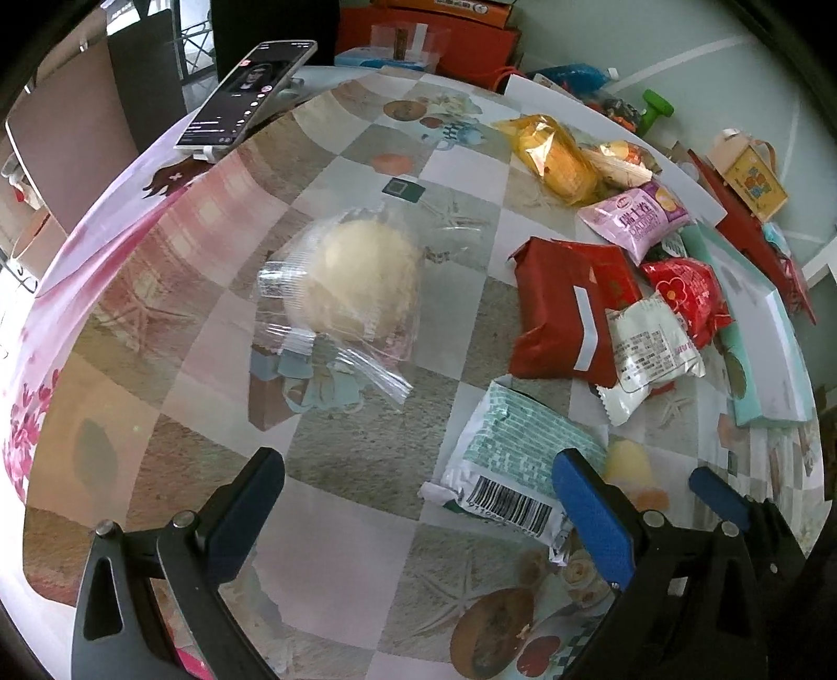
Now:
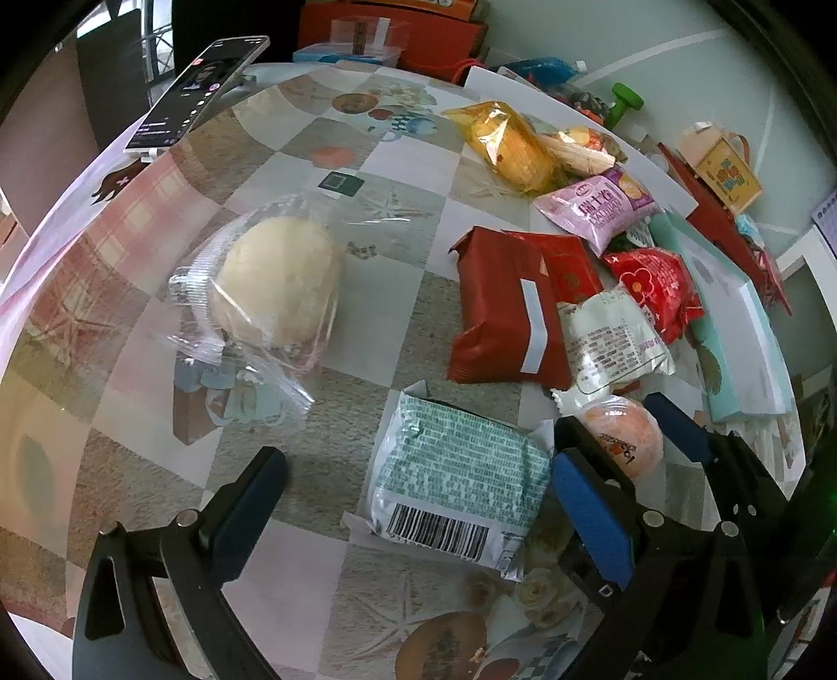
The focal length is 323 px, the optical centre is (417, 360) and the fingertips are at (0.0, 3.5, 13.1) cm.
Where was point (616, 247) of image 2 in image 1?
[653, 256]
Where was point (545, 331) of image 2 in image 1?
[596, 334]
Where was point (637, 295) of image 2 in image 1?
[671, 303]
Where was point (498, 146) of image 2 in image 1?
[545, 158]
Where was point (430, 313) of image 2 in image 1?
[493, 315]
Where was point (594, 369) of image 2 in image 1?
[635, 369]
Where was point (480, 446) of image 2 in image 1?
[552, 436]
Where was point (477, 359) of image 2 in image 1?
[537, 357]
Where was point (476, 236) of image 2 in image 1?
[533, 245]
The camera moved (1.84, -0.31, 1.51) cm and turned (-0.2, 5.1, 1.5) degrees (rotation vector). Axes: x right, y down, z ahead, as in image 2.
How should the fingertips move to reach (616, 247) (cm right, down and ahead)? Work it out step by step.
Same point in image 1: (653, 256)
Lens distortion: too large to triangulate
Estimated depth ≈ 21.3 cm
Right of the camera ≈ 16.1 cm
Down from the camera ≈ -9.1 cm
Offset = (right, down, depth) − fingertips = (16.1, -9.1, 21.3) − (0.0, 3.5, 13.1) = (16.1, -12.6, 8.2) cm
Between the fingers? no
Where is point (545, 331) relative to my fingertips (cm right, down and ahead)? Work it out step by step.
Same point in image 1: (596, 334)
Lens distortion: too large to triangulate
Estimated depth ≈ 13.2 cm
Right of the camera ≈ 5.6 cm
Down from the camera ≈ -1.3 cm
Offset = (right, down, depth) − fingertips = (5.6, -1.3, 13.2) − (0.0, 3.5, 13.1) = (5.6, -4.8, 0.1) cm
Between the fingers? no
